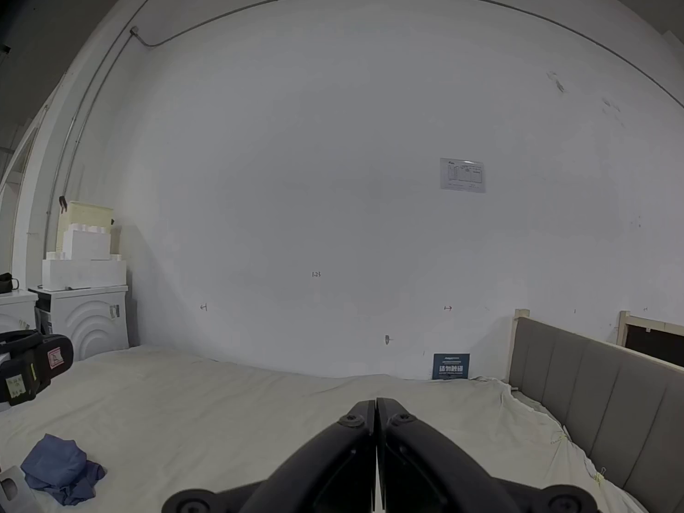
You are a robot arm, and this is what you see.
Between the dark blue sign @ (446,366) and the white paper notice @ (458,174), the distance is 92 cm.
